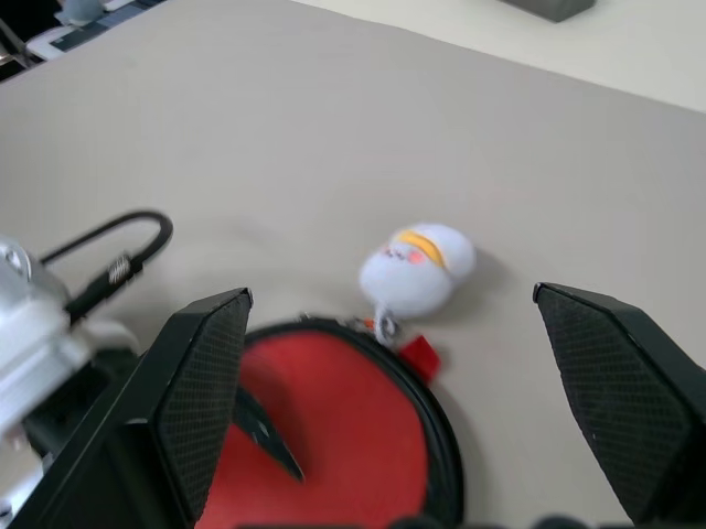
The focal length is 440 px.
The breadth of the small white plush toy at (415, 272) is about 6.8 cm.
